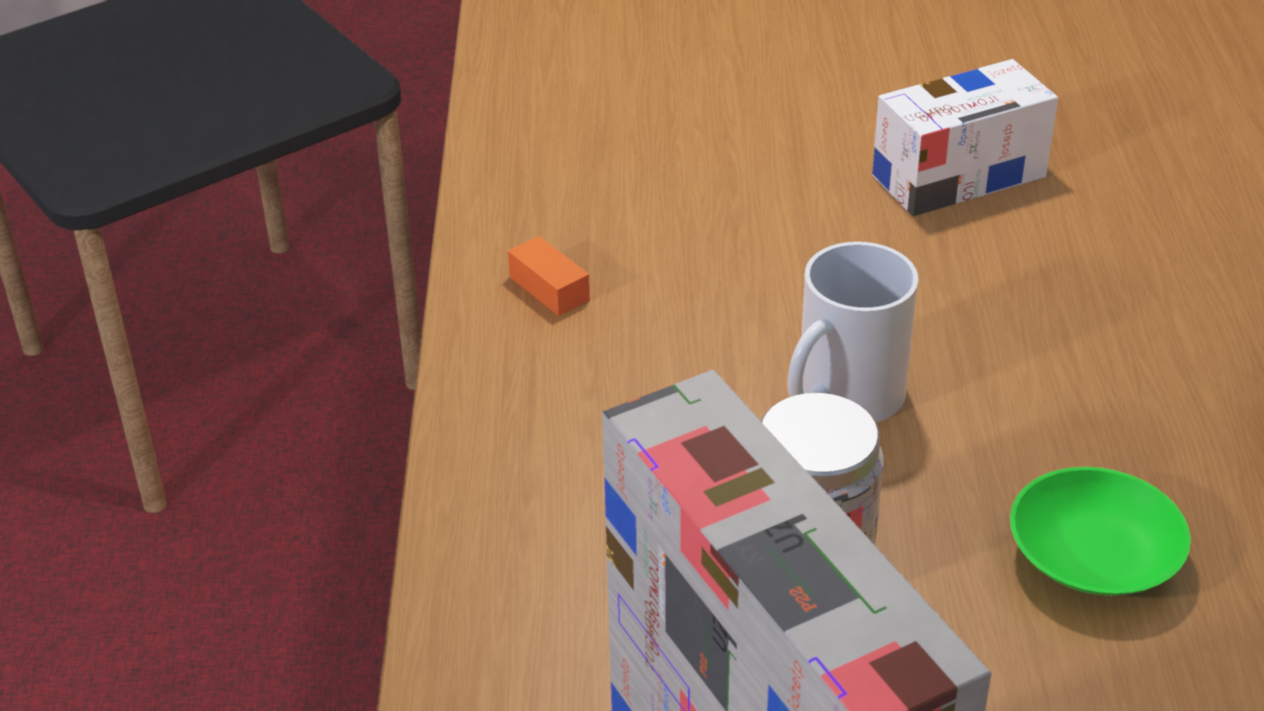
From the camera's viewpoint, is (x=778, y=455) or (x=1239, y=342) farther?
(x=1239, y=342)

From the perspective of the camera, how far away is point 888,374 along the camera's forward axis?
1256 millimetres

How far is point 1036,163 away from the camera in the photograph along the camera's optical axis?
58.45 inches

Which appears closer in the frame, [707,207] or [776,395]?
[776,395]

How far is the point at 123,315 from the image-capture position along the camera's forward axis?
8.636ft

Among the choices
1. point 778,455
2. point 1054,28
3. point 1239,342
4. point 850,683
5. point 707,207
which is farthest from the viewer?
point 1054,28

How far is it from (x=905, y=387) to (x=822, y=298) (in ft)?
0.346

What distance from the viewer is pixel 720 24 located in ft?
5.537

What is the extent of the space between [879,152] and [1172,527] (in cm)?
42.8

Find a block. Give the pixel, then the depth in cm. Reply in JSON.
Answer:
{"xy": [549, 275], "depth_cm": 137.0}

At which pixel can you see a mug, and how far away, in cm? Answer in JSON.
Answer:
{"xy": [857, 337], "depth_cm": 122.8}

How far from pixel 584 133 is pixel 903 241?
29.0 cm

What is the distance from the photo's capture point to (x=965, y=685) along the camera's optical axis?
0.693 meters

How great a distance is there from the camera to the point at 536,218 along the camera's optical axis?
146.6cm

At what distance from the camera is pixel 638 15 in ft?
5.584

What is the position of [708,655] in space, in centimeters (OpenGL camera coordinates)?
(3.2, -12.7, -79.4)

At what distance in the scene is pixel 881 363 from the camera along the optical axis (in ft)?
4.087

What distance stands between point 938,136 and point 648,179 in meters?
0.235

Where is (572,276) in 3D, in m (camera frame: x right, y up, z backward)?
(-0.043, 0.057, -1.369)
